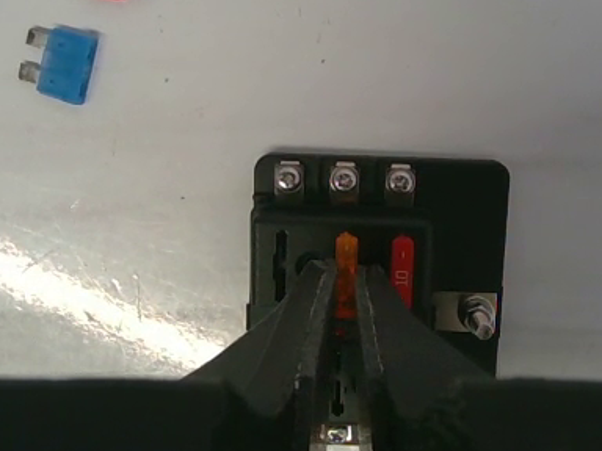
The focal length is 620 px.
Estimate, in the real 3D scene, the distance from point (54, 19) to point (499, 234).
About 13.8cm
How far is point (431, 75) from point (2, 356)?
About 15.2cm
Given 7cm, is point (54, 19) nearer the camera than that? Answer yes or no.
No
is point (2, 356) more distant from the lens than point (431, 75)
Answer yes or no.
Yes
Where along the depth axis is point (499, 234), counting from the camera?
About 16.9cm
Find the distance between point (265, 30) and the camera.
About 16.9cm
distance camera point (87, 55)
About 17.3cm
